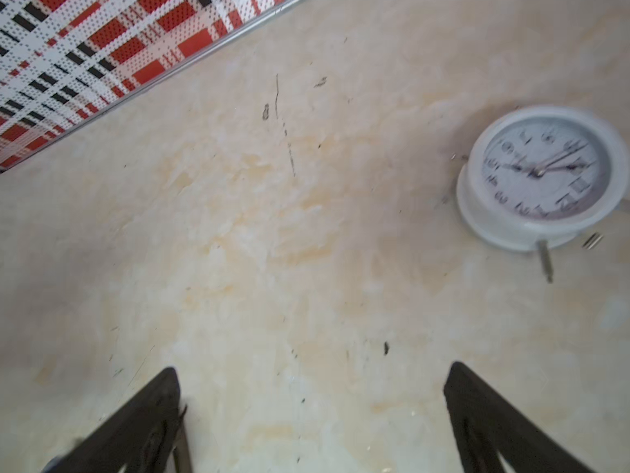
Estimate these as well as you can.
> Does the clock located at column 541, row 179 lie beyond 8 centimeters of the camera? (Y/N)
Y
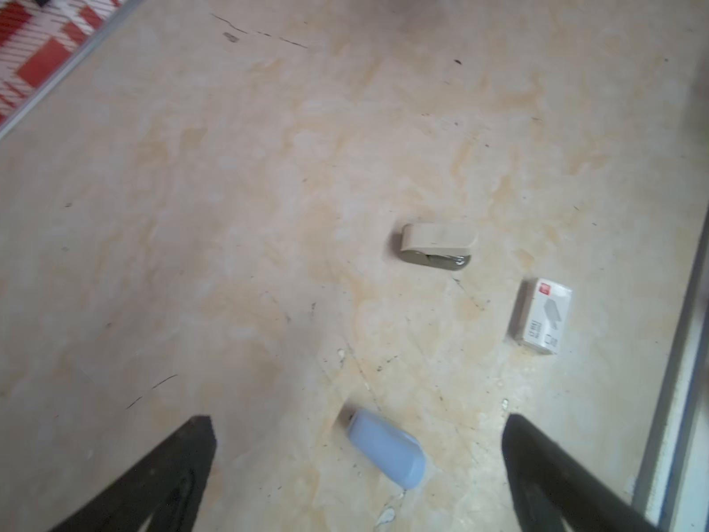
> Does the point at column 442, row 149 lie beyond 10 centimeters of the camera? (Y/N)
Y
